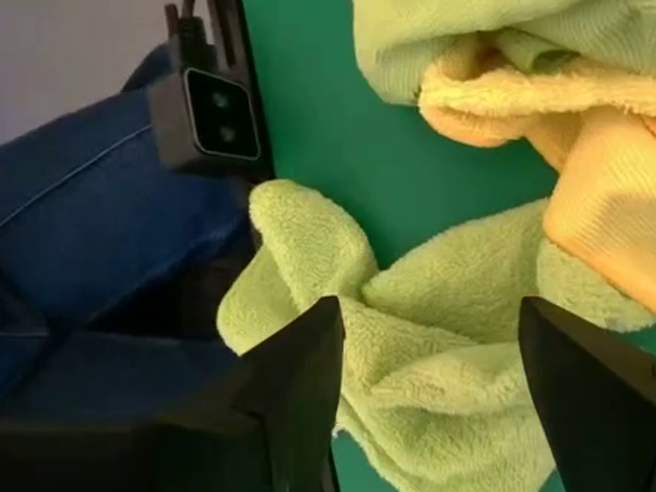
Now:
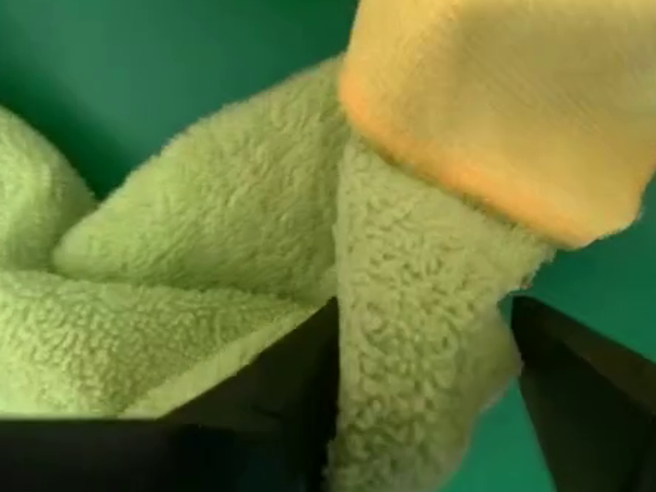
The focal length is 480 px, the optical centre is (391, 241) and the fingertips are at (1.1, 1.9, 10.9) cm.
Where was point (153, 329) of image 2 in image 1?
[402, 341]
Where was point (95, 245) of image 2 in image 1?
[391, 284]
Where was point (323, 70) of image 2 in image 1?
[526, 208]
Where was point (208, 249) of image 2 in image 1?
[448, 296]
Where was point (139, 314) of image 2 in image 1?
[397, 331]
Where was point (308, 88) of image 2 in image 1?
[517, 216]
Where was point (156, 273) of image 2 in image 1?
[418, 305]
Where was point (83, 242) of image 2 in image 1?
[385, 282]
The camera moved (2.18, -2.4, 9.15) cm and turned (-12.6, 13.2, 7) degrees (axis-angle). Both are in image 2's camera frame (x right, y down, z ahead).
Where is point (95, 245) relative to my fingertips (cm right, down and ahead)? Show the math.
In image 1: (391, 284)
Lens distortion: small
Without the rotation = (391, 284) rotated by (12.6, -13.2, -7) degrees = (277, 184)
Parallax in x = 277 - 95 = 182 px
Pixels from centre = 277 - 391 = -114 px
Depth = (focal length * move right - pixels from centre * move ahead) / parallax = (480 * 2.18 - (-114) * 9.15) / 182 = (1046.4 - (-1043.1)) / 182 = 2089.5 / 182 = 11.5 cm
Right of the camera = (x - centre x) * depth / focal length = (95 - 391) * 11.5 / 480 = -7.1 cm
Down from the camera = (y - centre y) * depth / focal length = (245 - 241) * 11.5 / 480 = 0.1 cm
Offset = (right, down, depth) - fingertips = (-7.1, 0.1, 11.5) - (1.1, 1.9, 10.9) = (-8.2, -1.8, 0.6) cm
Between the fingers? no
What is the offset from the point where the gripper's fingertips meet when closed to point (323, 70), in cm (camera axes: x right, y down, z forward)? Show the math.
In image 1: (526, 208)
Lens distortion: small
Without the rotation = (526, 208) rotated by (12.6, -13.2, -7) degrees = (404, 92)
Parallax in x = 404 - 323 = 81 px
Pixels from centre = 404 - 391 = 13 px
Depth = (focal length * move right - pixels from centre * move ahead) / parallax = (480 * 2.18 - 13 * 9.15) / 81 = (1046.4 - 118.95) / 81 = 927.45 / 81 = 11.5 cm
Right of the camera = (x - centre x) * depth / focal length = (323 - 391) * 11.5 / 480 = -1.6 cm
Down from the camera = (y - centre y) * depth / focal length = (70 - 241) * 11.5 / 480 = -4.1 cm
Offset = (right, down, depth) - fingertips = (-1.6, -4.1, 11.5) - (1.1, 1.9, 10.9) = (-2.7, -6.0, 0.6) cm
Between the fingers? no
